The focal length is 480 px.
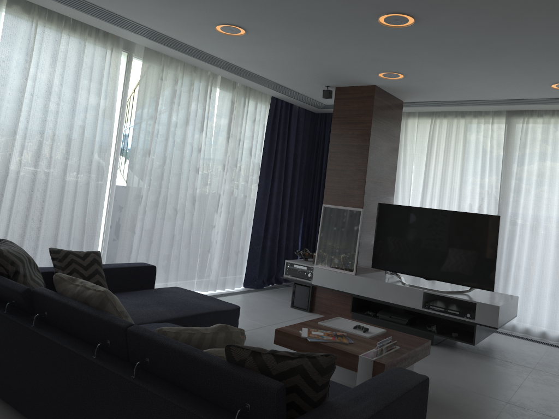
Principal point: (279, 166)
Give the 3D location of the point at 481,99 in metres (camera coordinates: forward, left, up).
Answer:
(5.33, -2.23, 0.74)

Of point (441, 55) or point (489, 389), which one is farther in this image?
point (441, 55)

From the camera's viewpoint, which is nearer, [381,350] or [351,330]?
[381,350]

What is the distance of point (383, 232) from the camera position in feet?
16.8

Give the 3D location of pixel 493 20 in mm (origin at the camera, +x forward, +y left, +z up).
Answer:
(3190, -1414, 967)

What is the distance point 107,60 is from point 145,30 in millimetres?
570

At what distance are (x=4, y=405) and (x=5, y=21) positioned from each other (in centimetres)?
281

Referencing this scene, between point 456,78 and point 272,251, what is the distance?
3.39 m

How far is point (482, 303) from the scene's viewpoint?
4.28 metres

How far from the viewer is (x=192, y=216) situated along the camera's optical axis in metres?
5.41

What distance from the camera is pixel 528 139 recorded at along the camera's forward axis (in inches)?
223

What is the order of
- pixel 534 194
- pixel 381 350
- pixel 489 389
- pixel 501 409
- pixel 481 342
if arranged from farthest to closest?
pixel 534 194 > pixel 481 342 > pixel 489 389 > pixel 501 409 > pixel 381 350

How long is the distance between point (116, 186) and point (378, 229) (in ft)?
9.07

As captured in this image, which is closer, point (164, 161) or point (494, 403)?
point (494, 403)

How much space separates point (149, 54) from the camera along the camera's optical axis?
486 centimetres

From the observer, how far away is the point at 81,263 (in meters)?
3.62

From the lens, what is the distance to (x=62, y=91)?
13.9ft

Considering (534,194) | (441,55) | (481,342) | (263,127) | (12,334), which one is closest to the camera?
(12,334)

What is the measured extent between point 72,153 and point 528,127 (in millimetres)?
4959

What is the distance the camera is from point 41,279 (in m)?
3.18

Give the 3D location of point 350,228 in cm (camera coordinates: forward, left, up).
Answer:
(517, -76, -67)

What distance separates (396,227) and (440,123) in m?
1.91

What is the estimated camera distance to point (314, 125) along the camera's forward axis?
732 centimetres
